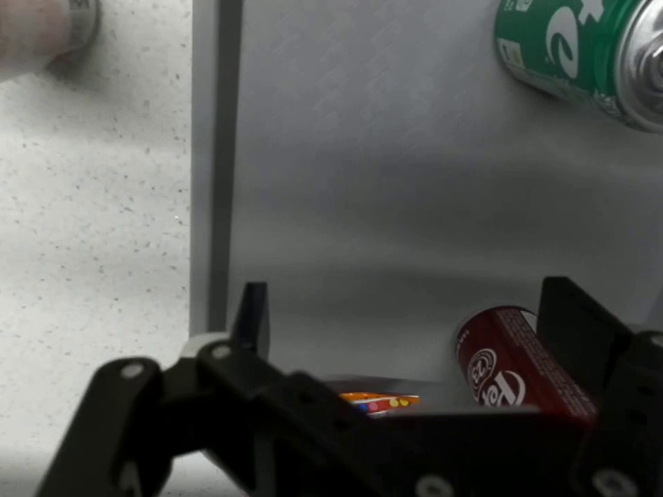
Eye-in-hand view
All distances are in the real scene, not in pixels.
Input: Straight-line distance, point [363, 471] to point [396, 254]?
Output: Close to 0.230 m.
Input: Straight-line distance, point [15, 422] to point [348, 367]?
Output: Close to 0.237 m.
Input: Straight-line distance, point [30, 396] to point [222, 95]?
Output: Close to 0.250 m.
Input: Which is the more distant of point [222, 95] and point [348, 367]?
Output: Point [348, 367] is more distant.
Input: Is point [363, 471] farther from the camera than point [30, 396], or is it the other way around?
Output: Point [30, 396], it's more distant.
